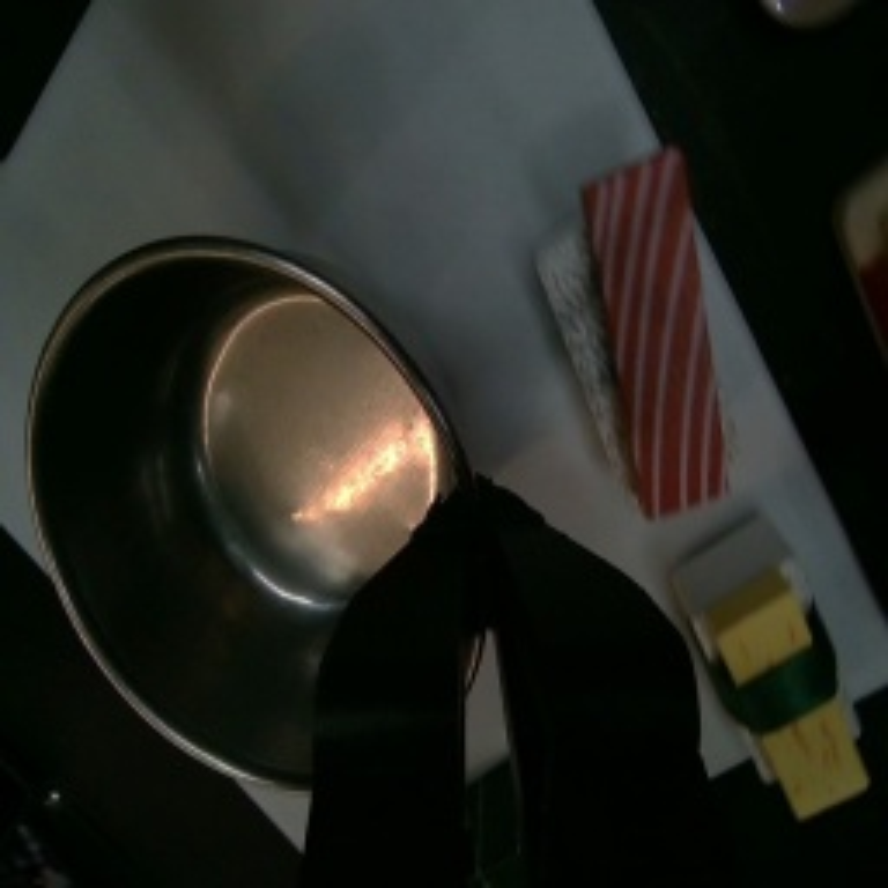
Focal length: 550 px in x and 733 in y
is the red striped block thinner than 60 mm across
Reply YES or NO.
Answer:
YES
